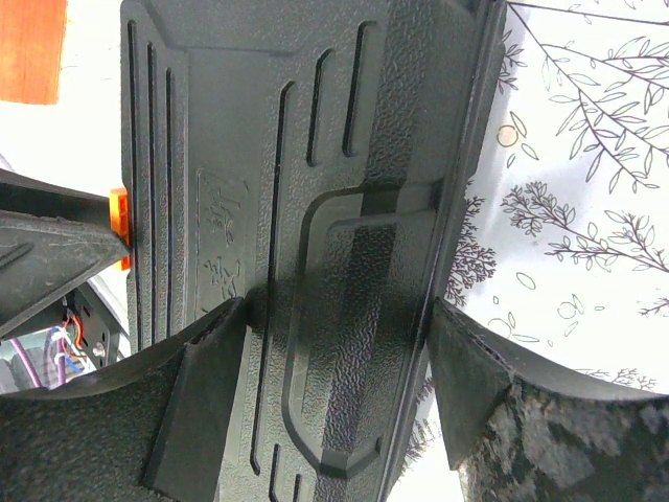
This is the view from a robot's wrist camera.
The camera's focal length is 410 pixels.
How far from the camera would you say point [171, 118] is?
Around 0.150 m
What is the depth value of point [201, 103]?
Around 0.138 m
Not the pixel distance, the real one: how far is point [506, 103] from point [349, 257]?
Around 0.082 m
In three-dimensional space, how far apart are point [201, 103] and point [284, 290]?
Around 0.070 m
